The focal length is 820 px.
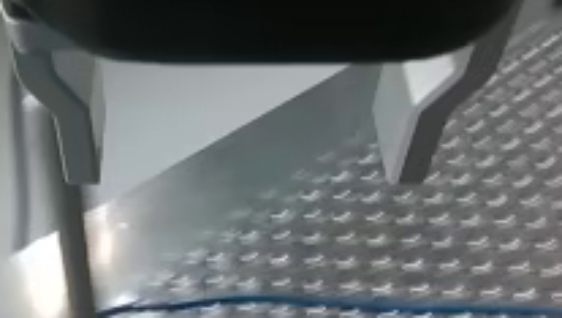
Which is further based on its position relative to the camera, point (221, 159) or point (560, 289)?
point (221, 159)

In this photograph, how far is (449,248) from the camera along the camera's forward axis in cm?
37.4

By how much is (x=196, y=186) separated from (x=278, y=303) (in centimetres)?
8.2

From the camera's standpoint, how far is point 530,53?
0.498 meters

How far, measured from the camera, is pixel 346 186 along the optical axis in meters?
0.402

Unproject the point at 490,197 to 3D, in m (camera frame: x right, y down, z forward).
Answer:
(0.096, 0.017, 0.399)

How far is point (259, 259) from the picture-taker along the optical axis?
0.365 meters

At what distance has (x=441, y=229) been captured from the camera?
0.381m

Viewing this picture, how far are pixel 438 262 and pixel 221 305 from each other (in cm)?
9.6

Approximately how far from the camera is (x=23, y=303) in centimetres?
34.0

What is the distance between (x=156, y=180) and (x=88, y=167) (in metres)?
0.238

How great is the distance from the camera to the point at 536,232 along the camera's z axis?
0.383 metres

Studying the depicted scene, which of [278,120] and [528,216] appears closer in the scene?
[528,216]

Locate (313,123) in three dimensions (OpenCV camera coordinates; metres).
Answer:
(0.017, -0.019, 0.440)

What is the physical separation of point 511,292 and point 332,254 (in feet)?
0.242

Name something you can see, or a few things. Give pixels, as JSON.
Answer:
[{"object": "cable", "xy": [414, 311]}]

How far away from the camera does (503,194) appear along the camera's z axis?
15.80 inches

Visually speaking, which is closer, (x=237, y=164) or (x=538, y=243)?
(x=538, y=243)
